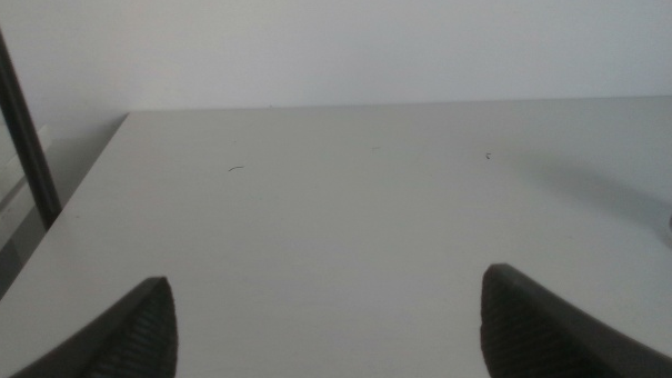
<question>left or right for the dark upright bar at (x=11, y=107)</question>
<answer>Left</answer>
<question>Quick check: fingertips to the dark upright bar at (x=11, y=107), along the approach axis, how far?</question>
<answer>29.9 cm</answer>
